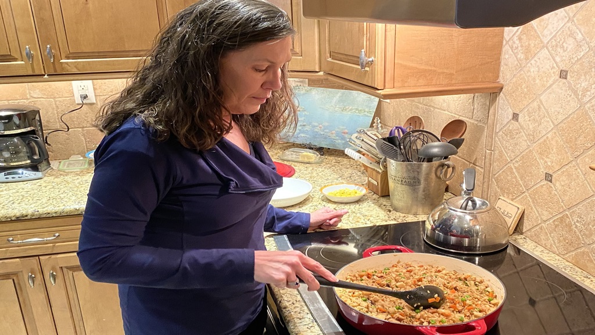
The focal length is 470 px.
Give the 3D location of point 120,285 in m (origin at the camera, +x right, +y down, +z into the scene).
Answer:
(-0.41, 0.28, 1.10)

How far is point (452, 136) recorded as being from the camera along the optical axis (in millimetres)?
1584

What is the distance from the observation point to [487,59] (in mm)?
1354

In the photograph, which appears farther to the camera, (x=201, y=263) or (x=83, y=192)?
(x=83, y=192)

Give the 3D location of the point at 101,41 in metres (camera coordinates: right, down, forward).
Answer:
(-0.79, -0.51, 1.91)

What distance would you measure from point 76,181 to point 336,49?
1246 millimetres

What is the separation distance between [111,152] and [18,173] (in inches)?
60.3

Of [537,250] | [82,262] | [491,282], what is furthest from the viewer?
[537,250]

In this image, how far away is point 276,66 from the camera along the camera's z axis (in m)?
0.90

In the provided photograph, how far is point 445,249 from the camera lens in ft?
4.20

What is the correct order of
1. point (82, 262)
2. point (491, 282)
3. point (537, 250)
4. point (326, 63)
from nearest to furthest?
point (82, 262) < point (491, 282) < point (537, 250) < point (326, 63)

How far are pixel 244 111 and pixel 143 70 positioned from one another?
0.71ft

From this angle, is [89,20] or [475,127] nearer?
[475,127]

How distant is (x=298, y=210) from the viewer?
163cm

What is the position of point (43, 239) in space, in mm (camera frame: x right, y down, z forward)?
(-978, 278, 1813)

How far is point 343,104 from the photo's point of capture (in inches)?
83.7

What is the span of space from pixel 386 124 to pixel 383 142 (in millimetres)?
617

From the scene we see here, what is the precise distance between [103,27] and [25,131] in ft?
1.93

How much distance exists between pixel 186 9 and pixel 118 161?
0.32m

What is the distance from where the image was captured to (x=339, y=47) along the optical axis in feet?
5.38

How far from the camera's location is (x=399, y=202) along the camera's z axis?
1.53m

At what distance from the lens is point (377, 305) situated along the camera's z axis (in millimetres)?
1021

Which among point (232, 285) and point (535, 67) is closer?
point (232, 285)
